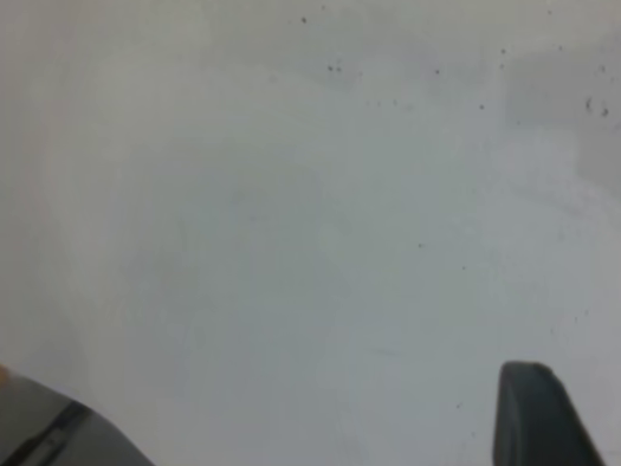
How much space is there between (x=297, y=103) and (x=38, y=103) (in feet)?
0.346

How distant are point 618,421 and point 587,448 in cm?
17.4

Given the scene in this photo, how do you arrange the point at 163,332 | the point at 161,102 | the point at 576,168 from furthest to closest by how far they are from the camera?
the point at 163,332, the point at 161,102, the point at 576,168

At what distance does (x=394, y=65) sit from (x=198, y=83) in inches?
2.71

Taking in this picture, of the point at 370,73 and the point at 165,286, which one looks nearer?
the point at 370,73

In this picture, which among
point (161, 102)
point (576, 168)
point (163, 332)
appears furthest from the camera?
point (163, 332)

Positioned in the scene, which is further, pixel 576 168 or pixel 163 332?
pixel 163 332

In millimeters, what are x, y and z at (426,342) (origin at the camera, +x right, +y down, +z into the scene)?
(42, 40, 261)

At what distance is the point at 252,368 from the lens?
0.986 feet

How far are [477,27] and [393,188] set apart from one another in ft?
0.190

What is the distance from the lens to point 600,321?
23.2cm

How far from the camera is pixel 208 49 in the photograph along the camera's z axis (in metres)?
0.237

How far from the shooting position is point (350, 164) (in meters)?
0.238

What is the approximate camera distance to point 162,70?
0.247 m

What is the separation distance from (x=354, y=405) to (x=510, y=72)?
148mm

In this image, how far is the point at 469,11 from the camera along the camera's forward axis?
20.2cm

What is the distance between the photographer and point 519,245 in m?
0.230

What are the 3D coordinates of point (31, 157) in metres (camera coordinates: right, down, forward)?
(-0.110, -0.030, 0.288)

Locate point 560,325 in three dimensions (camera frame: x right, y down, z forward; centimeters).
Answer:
(8.3, 3.1, 23.9)

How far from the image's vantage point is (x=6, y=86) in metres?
0.275

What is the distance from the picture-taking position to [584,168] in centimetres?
21.1

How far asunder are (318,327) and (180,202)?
0.232 feet

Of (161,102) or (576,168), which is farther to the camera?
(161,102)
